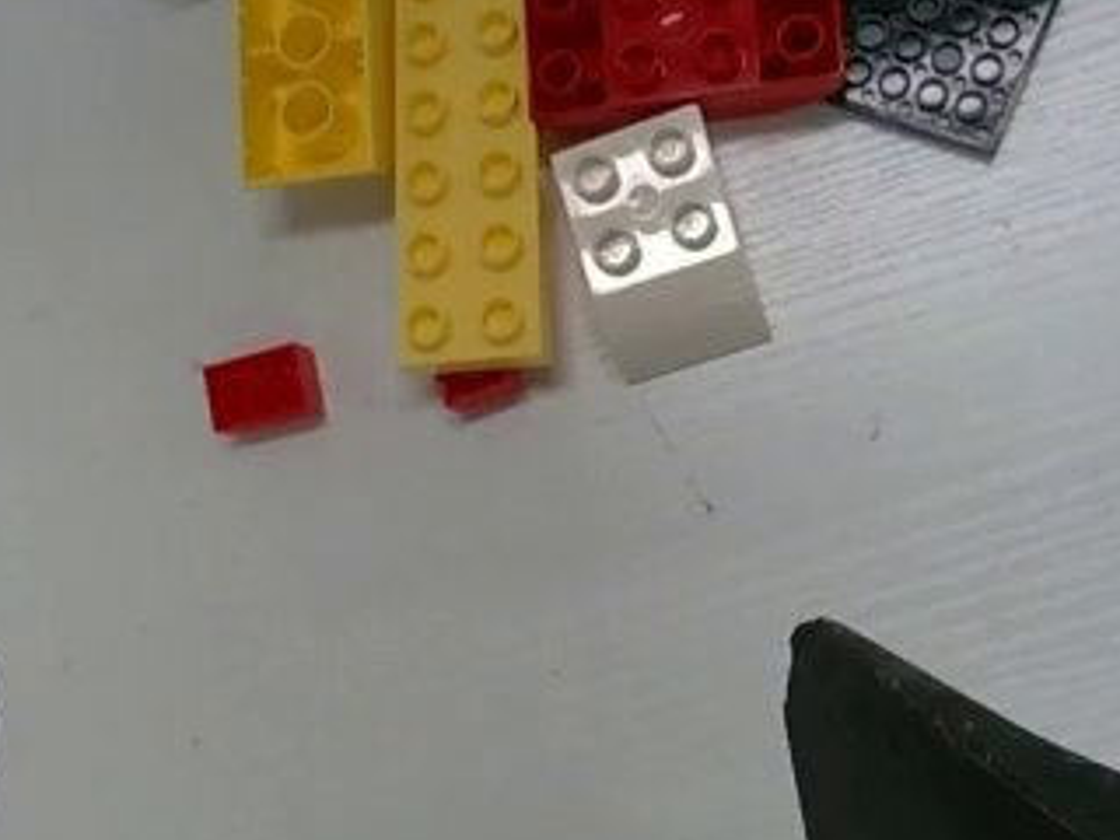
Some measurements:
Prompt: A vertical partition drawn in the image halfway between the yellow brick at (470, 208) and the small white brick at (642, 190) splits the picture in two. Which part holds the small white brick at (642, 190): right or left?
A: right B: left
Response: A: right

Prompt: Suppose the small white brick at (642, 190) is to be moved into the yellow brick at (470, 208)'s column of the photo. Is the needed shift toward the left?
A: no B: yes
Response: B: yes

